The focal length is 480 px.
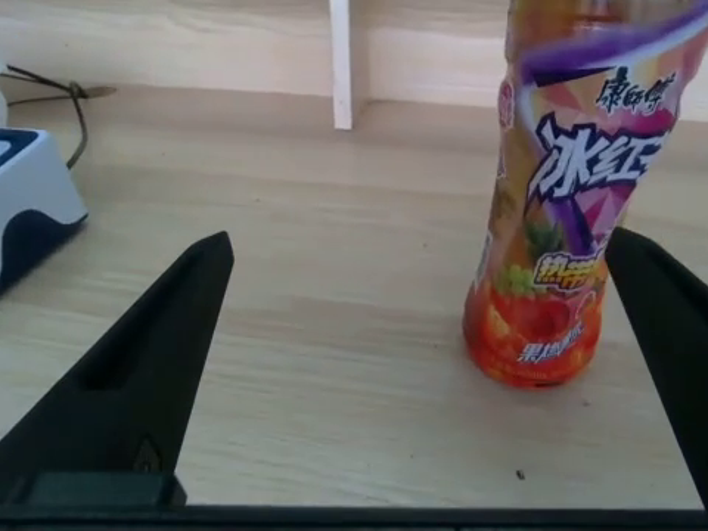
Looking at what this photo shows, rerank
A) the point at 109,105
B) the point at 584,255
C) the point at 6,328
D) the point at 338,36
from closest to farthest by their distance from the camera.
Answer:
the point at 584,255, the point at 6,328, the point at 338,36, the point at 109,105

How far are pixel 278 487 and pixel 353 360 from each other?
0.072m

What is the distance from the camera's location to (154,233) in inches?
13.75

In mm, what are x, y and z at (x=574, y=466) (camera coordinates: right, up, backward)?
(93, -84, -196)

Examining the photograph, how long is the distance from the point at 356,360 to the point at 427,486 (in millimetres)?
73

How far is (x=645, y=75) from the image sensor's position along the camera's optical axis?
0.130 m

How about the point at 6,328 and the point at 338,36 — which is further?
the point at 338,36

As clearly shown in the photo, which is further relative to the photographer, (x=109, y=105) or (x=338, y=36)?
(x=109, y=105)

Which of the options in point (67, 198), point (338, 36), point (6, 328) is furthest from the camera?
point (338, 36)

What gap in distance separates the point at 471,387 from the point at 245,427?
0.107m

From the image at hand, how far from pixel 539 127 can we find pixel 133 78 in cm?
62.5

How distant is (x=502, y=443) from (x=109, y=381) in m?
0.174

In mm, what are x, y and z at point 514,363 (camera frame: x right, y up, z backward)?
(72, -44, -213)

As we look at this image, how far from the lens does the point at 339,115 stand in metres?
0.490

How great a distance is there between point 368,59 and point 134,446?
0.535m

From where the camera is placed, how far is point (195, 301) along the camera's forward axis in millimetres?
99

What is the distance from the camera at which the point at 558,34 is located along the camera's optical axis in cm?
13.3

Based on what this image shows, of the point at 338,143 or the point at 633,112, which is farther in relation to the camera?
the point at 338,143

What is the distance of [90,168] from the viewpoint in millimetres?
438

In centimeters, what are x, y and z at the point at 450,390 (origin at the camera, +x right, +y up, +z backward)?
(4.7, -6.0, -23.1)

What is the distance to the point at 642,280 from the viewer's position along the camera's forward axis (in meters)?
0.099

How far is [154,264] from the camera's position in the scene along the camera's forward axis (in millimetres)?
320

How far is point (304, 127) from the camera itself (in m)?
0.503
